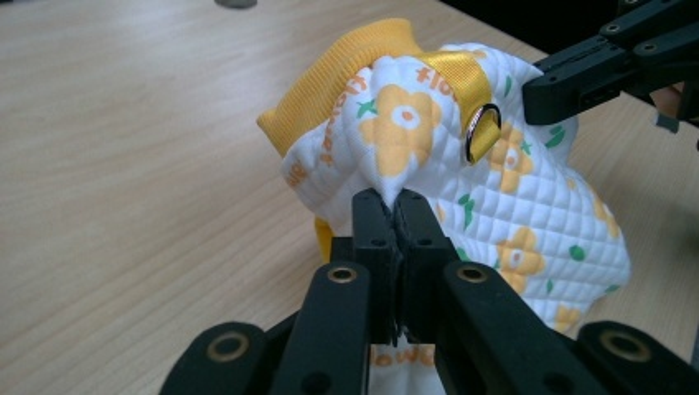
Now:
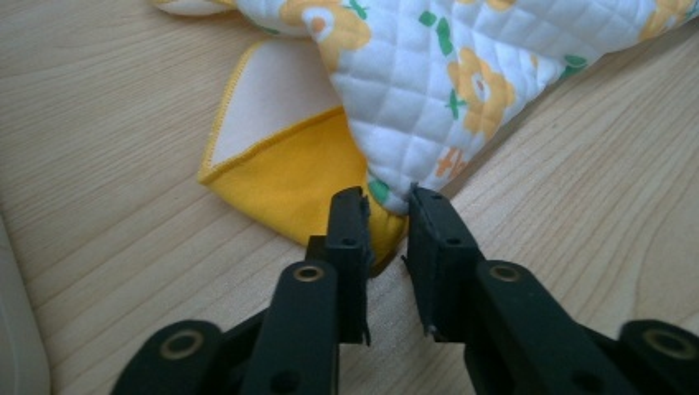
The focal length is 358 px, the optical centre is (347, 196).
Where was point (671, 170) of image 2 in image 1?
hidden
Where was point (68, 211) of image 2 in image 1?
out of view
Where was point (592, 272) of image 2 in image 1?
hidden
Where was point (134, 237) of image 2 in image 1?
[22, 351]
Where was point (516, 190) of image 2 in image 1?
hidden
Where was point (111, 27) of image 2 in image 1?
[22, 180]
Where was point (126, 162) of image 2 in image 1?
[23, 291]
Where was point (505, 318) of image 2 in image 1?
on the gripper
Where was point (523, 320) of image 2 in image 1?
on the gripper
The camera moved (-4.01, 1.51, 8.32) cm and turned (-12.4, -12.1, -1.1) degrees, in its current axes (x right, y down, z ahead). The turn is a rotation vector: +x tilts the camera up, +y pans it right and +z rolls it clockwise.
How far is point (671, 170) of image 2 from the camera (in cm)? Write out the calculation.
In image 1: hidden, so can't triangulate
Depth: about 12.5 cm
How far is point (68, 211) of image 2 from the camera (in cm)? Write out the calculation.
In image 1: out of view, so can't triangulate
Depth: about 12.2 cm
